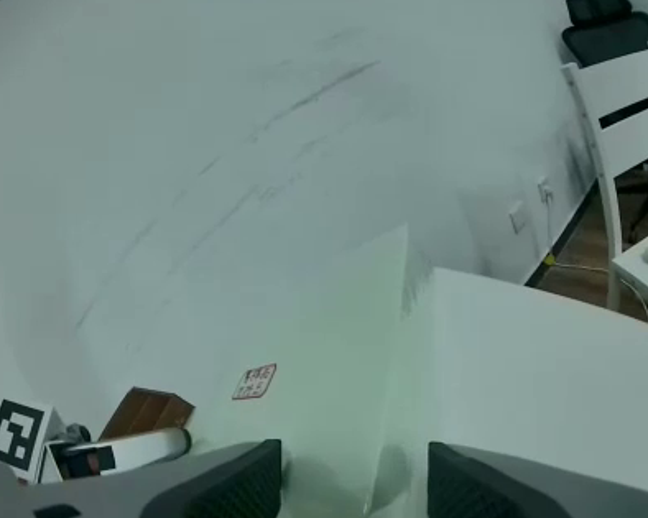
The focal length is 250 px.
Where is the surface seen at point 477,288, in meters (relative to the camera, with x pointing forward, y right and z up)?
(0.204, 0.141, -0.022)

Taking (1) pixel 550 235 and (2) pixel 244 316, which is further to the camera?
(1) pixel 550 235

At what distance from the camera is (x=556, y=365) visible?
106 millimetres

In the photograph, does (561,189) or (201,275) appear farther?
(561,189)

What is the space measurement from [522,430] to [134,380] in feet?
2.513

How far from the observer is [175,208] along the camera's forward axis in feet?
1.729

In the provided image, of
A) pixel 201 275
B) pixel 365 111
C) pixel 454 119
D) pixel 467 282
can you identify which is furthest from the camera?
pixel 454 119

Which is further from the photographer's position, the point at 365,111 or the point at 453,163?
the point at 453,163

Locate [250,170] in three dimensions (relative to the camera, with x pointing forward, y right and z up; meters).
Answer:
(0.566, -0.164, 0.203)

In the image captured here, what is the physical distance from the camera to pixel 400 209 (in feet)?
2.207

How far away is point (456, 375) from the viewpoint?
144mm

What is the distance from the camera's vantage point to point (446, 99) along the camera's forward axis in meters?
0.684

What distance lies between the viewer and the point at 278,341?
0.159m

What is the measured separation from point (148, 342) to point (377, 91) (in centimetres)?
85.5

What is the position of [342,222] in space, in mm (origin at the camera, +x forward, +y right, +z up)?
(633, 46, 91)

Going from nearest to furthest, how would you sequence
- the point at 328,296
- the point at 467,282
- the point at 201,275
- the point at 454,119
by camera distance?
1. the point at 328,296
2. the point at 467,282
3. the point at 201,275
4. the point at 454,119

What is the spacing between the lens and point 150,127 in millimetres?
495

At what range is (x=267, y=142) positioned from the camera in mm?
570

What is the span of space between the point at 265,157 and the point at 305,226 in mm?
183

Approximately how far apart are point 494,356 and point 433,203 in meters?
0.638

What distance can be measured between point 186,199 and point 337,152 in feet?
1.194

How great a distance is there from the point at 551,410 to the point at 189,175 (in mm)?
667

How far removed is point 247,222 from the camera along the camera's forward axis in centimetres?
57.2
